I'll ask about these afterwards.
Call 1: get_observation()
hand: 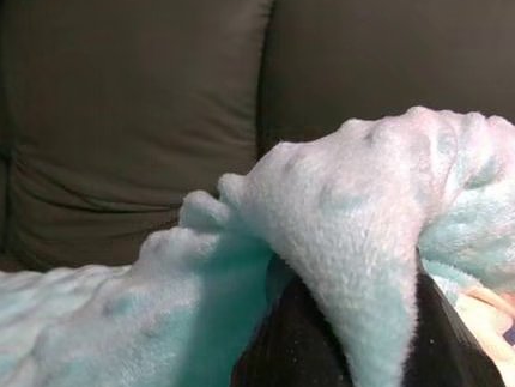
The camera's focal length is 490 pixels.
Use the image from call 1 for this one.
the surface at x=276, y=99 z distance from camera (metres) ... 0.815
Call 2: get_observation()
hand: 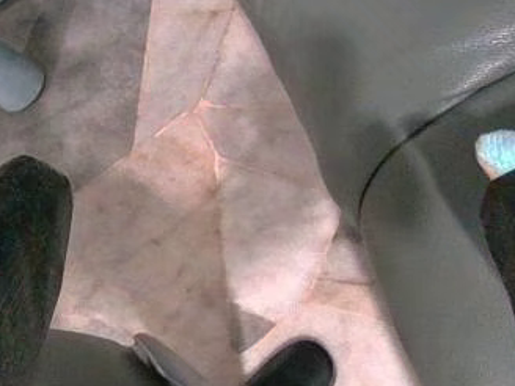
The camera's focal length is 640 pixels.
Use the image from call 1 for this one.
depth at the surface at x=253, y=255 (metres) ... 0.099
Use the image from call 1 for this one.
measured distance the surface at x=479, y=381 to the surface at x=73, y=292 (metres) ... 0.158
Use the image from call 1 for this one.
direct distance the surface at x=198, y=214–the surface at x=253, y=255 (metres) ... 0.023
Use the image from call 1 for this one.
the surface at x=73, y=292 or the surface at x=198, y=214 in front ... surface at x=198, y=214
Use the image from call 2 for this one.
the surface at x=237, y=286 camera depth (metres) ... 0.729
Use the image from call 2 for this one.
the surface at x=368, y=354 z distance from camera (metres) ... 0.658
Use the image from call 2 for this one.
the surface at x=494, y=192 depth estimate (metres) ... 0.102
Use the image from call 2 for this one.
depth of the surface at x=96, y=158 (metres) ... 0.869
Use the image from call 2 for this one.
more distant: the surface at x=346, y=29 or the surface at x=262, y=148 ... surface at x=262, y=148
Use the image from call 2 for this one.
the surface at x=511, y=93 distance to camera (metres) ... 0.261
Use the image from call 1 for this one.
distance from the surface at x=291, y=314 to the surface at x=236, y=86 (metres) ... 0.798
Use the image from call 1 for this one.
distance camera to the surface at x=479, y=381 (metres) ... 0.057
